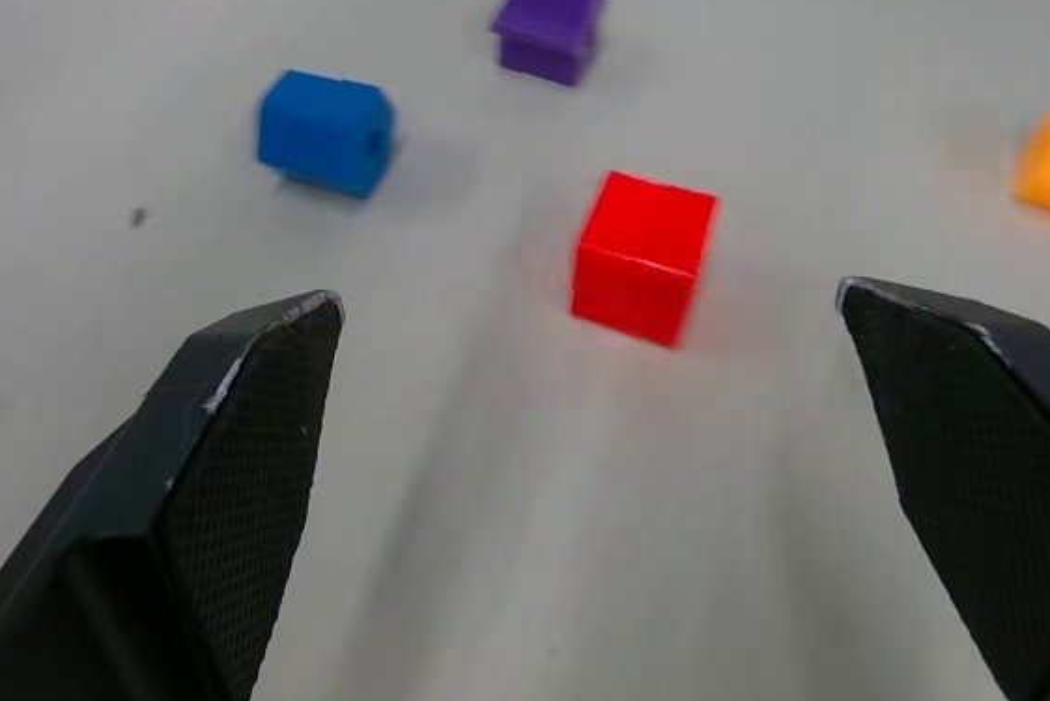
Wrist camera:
The red block measures 29 mm across.
